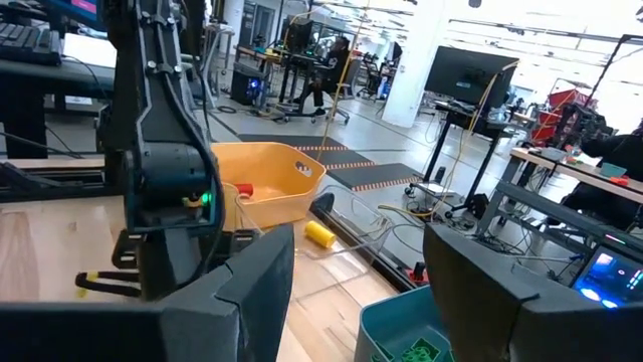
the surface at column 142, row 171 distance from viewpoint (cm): 28.0
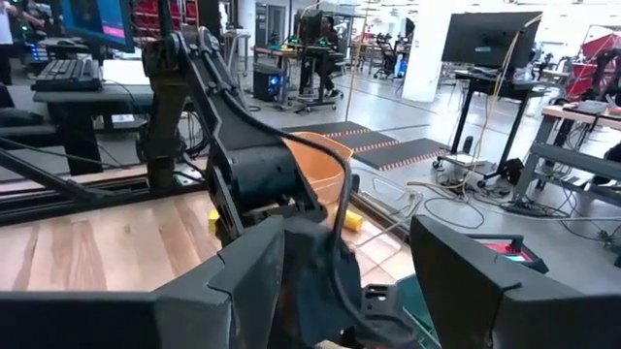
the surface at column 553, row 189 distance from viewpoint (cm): 314.5
